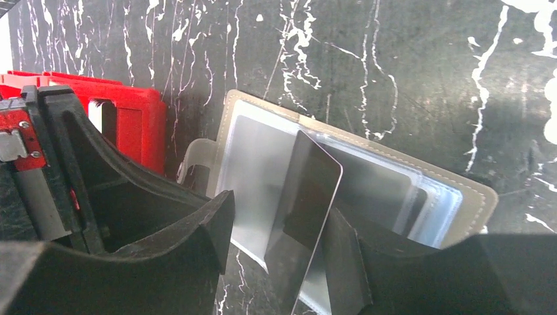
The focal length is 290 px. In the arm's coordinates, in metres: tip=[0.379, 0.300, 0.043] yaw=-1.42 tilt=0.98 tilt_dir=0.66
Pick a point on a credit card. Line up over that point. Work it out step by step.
Credit card: pixel (309, 197)
Spot straight below the gripper: (290, 192)
Offset right in the picture: about 0.017 m
Offset up in the picture: about 0.000 m
Picture right, in the arm's axes = (cos(yaw), sin(yaw)) = (cos(-1.42), sin(-1.42)) = (0.150, -0.989)
Picture up, in the arm's axes = (-sin(yaw), cos(yaw)) = (0.989, 0.150)
Move = offset right * picture right + offset up * picture up = 0.017 * (0.150, -0.989) + 0.000 * (0.989, 0.150) = (0.003, -0.017) m
Target = tip + move = (0.379, 0.300) + (0.003, -0.017) = (0.382, 0.283) m
Length of the move = sqrt(0.003^2 + (-0.017)^2) = 0.017 m
Already lined up (within 0.02 m)? 0.017 < 0.02, so yes
